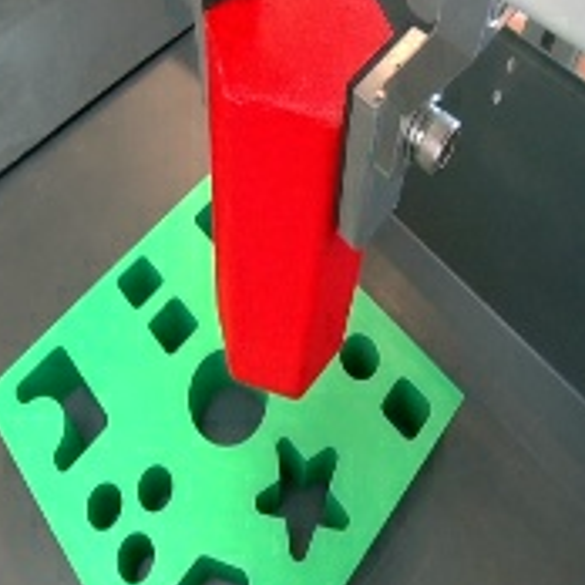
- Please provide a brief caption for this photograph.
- Gripper holding a red prism above a green shape board
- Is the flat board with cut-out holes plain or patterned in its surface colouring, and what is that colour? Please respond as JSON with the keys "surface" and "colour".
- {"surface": "plain", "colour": "green"}
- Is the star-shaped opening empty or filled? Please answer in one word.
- Empty
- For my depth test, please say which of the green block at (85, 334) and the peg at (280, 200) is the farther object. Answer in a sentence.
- I'd go with the green block.
